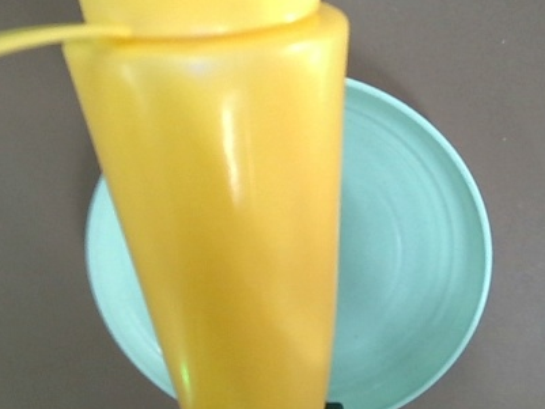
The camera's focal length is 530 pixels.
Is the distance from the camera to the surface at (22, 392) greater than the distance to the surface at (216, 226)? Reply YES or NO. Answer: YES
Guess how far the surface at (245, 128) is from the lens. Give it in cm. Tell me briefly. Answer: It's about 7.4 centimeters away.
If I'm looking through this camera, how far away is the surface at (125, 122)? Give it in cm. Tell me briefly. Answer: Estimated at 7.4 centimeters.
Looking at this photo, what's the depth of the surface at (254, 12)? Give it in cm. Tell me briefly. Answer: Around 7.2 centimeters.
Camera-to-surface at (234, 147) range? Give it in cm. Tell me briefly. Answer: It's roughly 7.5 centimeters from the lens.
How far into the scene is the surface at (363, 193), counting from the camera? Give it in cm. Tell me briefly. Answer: 26.1 centimeters or so.
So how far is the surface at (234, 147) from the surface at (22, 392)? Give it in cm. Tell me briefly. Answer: ~32.5 centimeters
